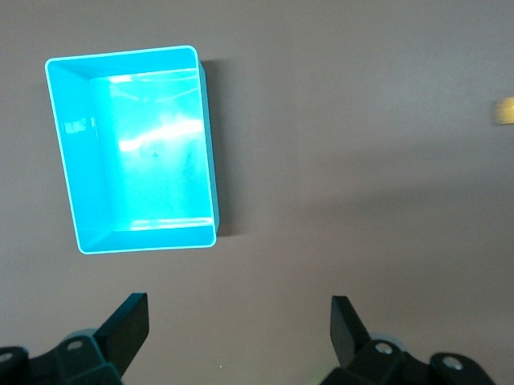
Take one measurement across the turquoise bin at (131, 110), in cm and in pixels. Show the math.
Physical size ≈ 32.4 cm
Edge pixels: (123, 52), (142, 249)
Size in the image = √((142 − 123)² + (249 − 52)²) = 198 px
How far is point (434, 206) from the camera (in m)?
0.600
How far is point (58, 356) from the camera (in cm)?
10.1
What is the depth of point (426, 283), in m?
0.627
